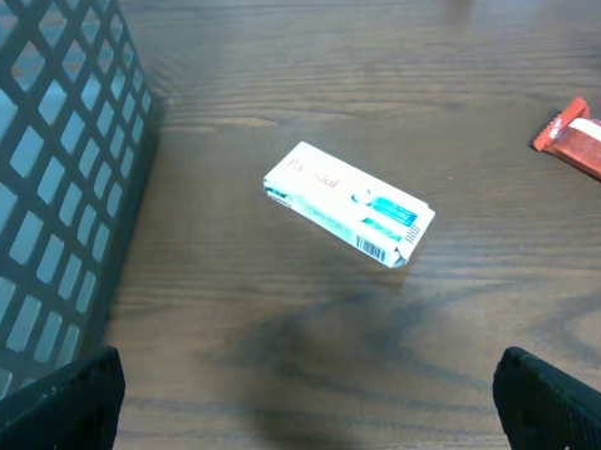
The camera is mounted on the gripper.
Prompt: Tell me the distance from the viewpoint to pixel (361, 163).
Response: 36.1 cm

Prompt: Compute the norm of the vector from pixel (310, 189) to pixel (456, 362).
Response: 16.1 cm

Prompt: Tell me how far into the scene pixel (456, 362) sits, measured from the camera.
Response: 26.6 cm

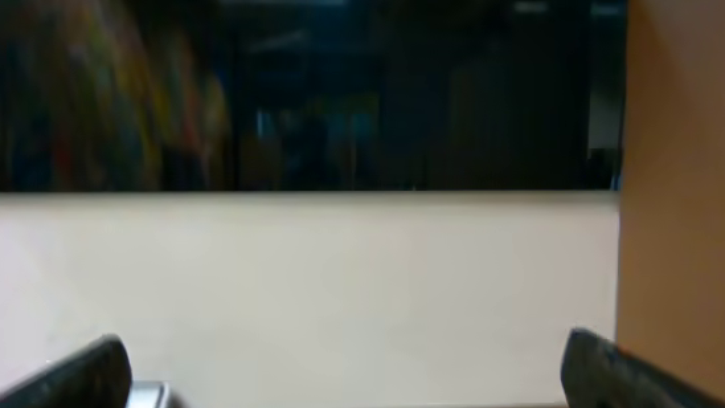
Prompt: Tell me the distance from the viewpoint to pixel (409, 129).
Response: 69.7 cm

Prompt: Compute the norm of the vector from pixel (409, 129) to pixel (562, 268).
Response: 34.9 cm

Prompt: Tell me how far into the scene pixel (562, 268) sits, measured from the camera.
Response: 73.6 cm

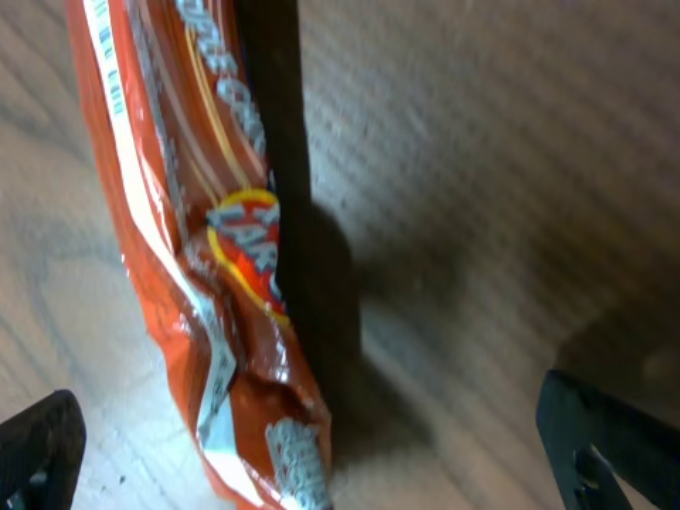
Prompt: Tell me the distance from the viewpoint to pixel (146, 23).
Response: 7.9 cm

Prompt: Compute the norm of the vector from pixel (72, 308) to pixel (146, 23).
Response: 9.7 cm

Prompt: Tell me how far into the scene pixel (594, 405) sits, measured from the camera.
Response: 8.2 cm

